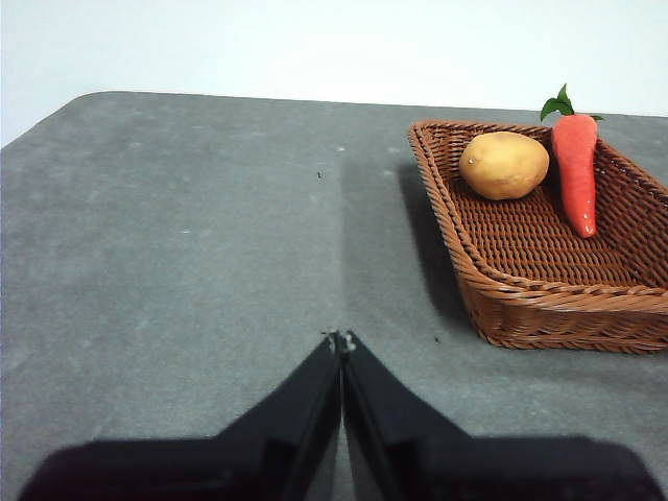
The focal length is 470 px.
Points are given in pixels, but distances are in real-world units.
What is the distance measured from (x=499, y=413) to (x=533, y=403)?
2.3 cm

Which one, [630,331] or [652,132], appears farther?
[652,132]

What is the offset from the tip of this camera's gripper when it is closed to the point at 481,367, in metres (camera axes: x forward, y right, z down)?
(0.162, 0.083, 0.040)

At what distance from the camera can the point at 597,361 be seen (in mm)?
296

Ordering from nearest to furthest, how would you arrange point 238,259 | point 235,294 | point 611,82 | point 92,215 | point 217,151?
point 235,294 → point 238,259 → point 92,215 → point 217,151 → point 611,82

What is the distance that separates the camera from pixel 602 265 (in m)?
0.369

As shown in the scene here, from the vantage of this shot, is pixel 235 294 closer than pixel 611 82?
Yes

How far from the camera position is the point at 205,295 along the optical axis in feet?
1.059

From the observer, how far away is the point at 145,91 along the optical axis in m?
0.703

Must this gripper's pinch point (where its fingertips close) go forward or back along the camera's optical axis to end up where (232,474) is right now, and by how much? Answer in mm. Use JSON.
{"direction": "back", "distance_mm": 71}

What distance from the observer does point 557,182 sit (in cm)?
46.6

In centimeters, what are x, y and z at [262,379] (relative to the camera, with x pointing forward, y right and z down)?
(26.6, -4.5, 7.2)

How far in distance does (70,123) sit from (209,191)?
25.6cm

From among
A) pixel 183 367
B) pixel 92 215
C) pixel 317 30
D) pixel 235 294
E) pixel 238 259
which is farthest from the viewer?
pixel 317 30

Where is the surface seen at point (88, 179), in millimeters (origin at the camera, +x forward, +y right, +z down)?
(454, -241, -69)

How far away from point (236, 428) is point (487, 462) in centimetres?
4.5

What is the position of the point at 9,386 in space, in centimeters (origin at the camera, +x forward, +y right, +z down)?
(25.0, -17.5, 7.1)

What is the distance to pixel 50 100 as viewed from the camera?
69.9 centimetres

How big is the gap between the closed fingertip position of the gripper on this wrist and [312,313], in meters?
0.194

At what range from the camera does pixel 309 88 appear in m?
0.715

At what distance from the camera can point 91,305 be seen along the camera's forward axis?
1.005 feet

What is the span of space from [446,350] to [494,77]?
566 millimetres

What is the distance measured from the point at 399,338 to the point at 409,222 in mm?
152

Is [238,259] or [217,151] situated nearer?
[238,259]

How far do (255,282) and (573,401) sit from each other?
0.704 feet

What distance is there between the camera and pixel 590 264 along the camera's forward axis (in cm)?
36.9

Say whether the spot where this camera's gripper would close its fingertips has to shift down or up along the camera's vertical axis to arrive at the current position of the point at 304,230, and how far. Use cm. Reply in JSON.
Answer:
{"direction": "up", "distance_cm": 4.8}
